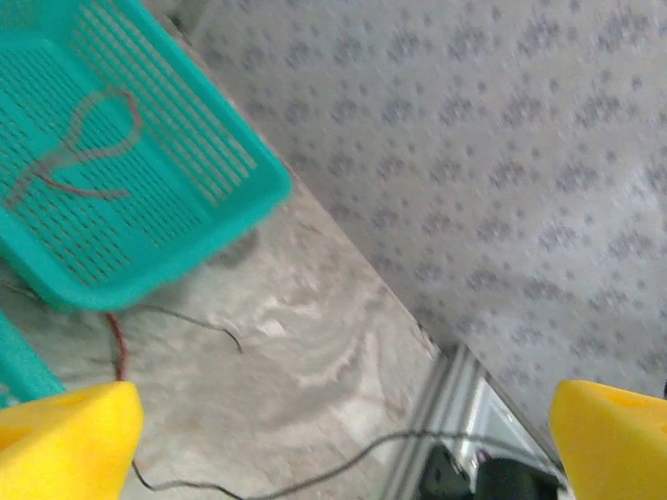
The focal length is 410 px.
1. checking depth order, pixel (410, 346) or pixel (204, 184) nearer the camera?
Pixel (204, 184).
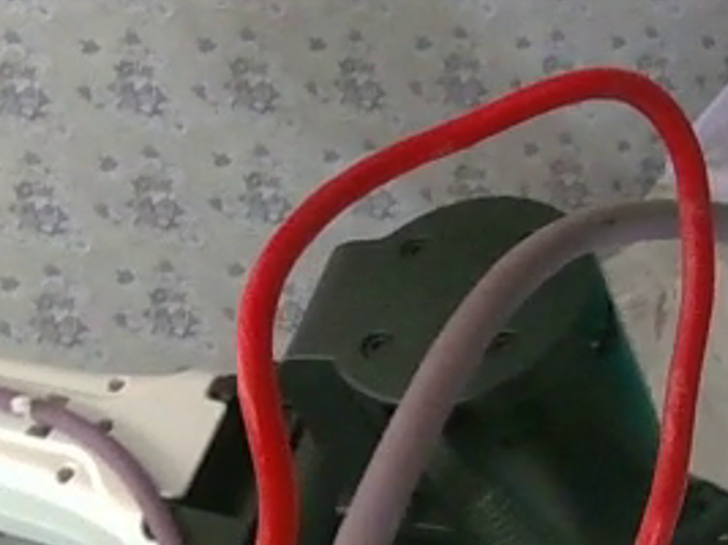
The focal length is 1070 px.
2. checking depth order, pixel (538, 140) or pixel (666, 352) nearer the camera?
Pixel (666, 352).
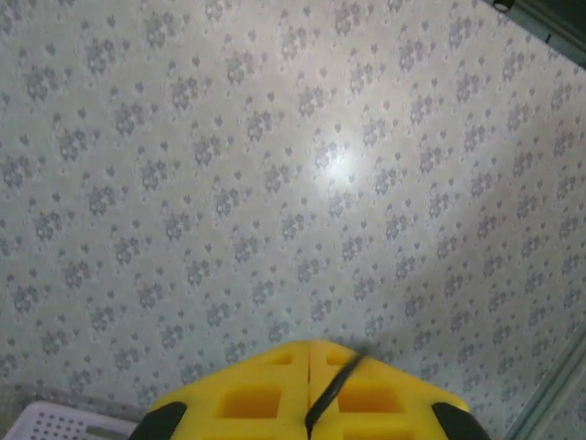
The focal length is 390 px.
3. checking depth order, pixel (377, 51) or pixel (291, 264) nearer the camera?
Pixel (377, 51).
